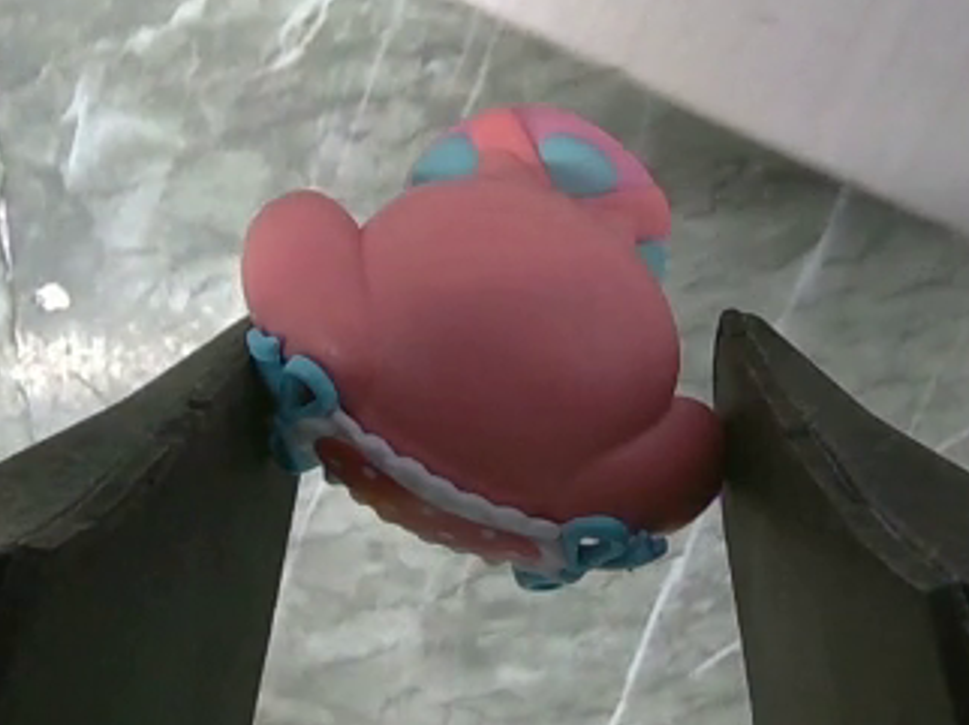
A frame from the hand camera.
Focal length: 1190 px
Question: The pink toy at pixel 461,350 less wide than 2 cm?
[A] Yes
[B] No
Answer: B

